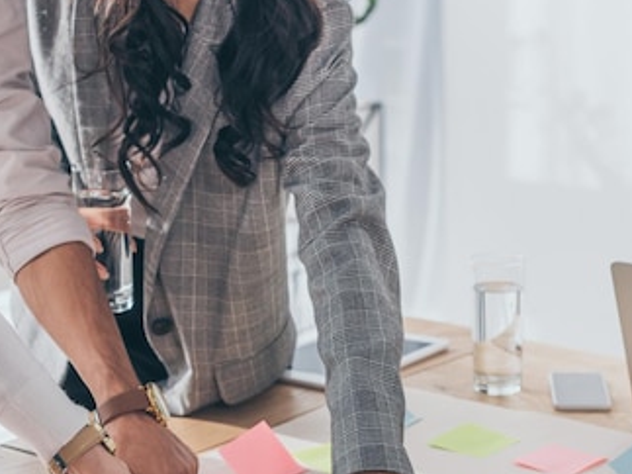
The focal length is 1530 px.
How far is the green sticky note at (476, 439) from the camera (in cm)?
186.7
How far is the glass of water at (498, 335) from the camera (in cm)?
205.5
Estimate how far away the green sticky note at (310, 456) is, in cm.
182.6
